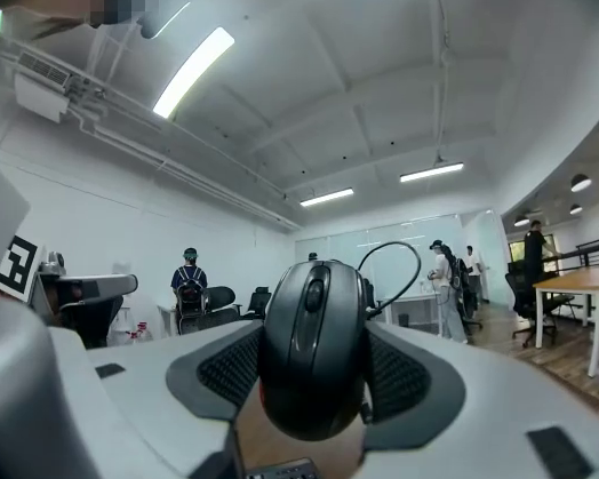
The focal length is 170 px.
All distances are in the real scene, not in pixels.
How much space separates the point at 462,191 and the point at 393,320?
11.178 ft

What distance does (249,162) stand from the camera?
3615 mm

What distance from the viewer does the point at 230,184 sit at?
353.1cm

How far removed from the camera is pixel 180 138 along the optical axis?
2512 millimetres

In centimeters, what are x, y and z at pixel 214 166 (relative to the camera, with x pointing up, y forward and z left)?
(148.5, 322.8, 175.4)

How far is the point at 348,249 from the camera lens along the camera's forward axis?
168.63 inches

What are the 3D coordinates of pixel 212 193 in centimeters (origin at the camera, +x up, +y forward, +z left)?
(83.5, 297.8, 161.4)

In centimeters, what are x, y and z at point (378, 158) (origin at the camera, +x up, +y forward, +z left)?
(169.7, 318.3, -163.1)

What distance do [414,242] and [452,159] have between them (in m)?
2.185

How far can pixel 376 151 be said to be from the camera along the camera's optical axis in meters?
3.240

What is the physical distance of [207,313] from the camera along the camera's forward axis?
1.064 metres

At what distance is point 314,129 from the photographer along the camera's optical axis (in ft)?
9.348

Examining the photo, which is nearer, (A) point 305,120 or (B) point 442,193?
(A) point 305,120

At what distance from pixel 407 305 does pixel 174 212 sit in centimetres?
494.6

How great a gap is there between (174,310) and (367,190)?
477.5cm

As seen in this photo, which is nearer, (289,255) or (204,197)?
(204,197)

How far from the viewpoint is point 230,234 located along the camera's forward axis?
11.923ft

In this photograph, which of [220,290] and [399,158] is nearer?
[220,290]

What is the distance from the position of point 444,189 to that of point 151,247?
19.505ft

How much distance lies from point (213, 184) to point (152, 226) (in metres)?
1.212

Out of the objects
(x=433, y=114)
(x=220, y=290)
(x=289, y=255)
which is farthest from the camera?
(x=289, y=255)

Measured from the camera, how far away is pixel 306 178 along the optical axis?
411.6 cm

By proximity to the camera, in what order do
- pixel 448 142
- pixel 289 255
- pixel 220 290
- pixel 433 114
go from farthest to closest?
pixel 289 255, pixel 448 142, pixel 433 114, pixel 220 290
